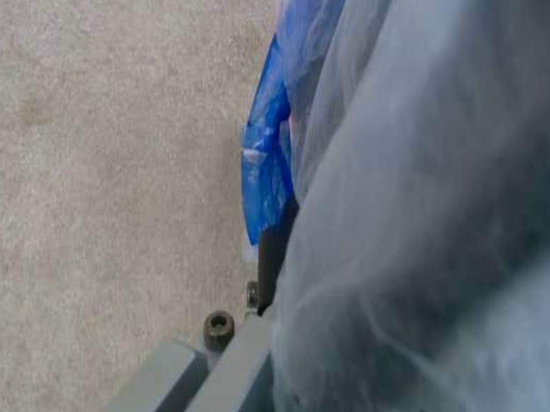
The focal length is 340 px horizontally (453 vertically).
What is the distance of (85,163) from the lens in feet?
1.138

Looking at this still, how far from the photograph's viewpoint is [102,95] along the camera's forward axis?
0.340 metres

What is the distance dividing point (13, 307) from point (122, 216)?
134 mm

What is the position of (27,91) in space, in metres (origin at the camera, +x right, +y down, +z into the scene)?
(-0.237, -0.082, 0.326)

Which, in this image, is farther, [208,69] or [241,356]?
[208,69]

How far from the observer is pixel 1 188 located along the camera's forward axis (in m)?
0.333

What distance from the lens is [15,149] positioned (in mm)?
330

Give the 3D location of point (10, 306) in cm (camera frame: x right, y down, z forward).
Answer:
(-27.8, 7.9, 35.1)

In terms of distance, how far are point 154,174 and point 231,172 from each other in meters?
0.082

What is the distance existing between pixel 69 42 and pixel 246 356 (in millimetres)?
342

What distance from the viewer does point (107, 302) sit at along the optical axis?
1.221 feet

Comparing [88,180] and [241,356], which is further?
[88,180]

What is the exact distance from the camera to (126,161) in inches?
14.00

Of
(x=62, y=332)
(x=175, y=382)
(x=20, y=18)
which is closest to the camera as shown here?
(x=175, y=382)

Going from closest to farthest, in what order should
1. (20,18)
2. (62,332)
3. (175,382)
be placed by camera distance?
(175,382) → (20,18) → (62,332)

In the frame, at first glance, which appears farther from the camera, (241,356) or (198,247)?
(198,247)

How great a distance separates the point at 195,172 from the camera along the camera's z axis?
0.374 m

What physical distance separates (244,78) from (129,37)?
11.6 centimetres

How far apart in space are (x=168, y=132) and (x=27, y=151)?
13.5 cm

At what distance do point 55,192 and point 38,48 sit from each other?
103 mm

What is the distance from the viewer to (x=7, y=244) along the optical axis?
0.341 m

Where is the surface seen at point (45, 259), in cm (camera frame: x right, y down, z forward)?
(-23.9, 4.2, 35.1)

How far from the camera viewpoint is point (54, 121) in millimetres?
334
